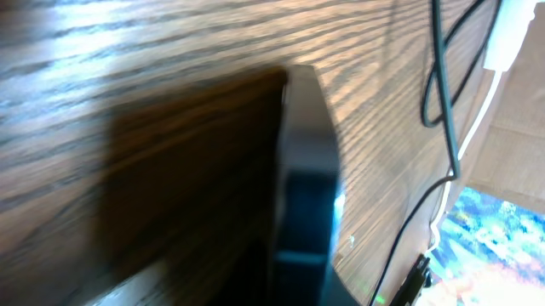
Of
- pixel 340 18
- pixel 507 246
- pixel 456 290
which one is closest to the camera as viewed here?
pixel 340 18

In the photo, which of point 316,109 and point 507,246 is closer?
point 316,109

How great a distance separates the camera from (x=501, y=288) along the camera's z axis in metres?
0.91

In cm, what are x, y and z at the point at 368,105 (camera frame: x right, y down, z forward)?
(5.1, -2.6, 14.8)

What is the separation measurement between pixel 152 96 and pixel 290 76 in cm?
4.1

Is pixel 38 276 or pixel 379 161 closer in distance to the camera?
pixel 38 276

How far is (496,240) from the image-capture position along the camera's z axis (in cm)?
86.3

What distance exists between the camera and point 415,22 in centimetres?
15.5

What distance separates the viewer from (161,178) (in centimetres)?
7.2

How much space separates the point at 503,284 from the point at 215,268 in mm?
1187

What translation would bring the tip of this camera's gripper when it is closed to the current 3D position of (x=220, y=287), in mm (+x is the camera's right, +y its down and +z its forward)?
(-19, 18, 11)

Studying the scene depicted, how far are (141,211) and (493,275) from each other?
1.21m

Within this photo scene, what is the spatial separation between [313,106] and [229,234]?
0.186 ft

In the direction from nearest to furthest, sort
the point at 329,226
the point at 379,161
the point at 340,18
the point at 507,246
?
the point at 329,226 < the point at 340,18 < the point at 379,161 < the point at 507,246

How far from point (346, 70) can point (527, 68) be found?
79.3 centimetres

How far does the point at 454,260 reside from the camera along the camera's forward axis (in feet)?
3.24

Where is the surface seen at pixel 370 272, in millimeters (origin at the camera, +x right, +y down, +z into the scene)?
(103, 126, 292)

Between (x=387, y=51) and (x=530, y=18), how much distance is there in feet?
1.01

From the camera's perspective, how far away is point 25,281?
57mm

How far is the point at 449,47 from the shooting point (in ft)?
0.72

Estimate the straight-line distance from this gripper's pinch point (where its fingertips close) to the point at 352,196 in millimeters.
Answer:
95

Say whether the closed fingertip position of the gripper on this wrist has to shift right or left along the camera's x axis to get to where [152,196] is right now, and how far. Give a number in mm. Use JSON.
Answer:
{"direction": "left", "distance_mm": 30}

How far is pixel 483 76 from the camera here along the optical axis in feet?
1.26

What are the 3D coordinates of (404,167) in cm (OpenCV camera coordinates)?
(11.5, 1.2, 24.2)

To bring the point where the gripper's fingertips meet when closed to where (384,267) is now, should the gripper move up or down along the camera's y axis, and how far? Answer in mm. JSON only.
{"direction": "down", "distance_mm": 105}

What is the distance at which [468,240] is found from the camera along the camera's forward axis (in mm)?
920
